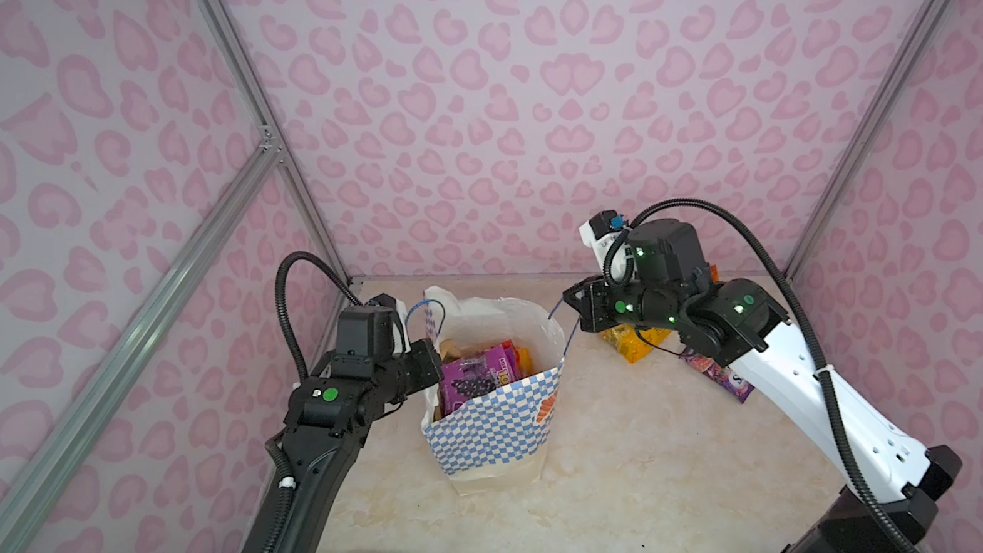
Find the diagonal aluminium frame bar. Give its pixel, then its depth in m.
(72, 421), 0.535 m
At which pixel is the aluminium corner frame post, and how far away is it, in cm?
(218, 8), 75.7 cm
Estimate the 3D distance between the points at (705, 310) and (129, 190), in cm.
76.6
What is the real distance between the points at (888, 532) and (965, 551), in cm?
64.2
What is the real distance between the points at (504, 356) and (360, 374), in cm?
29.5
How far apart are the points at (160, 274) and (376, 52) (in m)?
0.517
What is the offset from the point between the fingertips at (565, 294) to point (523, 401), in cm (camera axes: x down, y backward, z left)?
16.2, -3.3, 6.2
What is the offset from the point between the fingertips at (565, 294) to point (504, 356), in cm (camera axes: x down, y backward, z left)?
10.0, -11.5, 9.9
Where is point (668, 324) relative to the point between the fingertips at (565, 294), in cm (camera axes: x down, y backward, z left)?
4.1, 15.3, -10.8
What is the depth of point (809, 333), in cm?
46.4
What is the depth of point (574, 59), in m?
0.870
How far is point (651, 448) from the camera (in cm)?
93.4
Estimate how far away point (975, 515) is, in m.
0.767
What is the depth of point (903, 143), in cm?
89.1
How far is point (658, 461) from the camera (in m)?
0.916
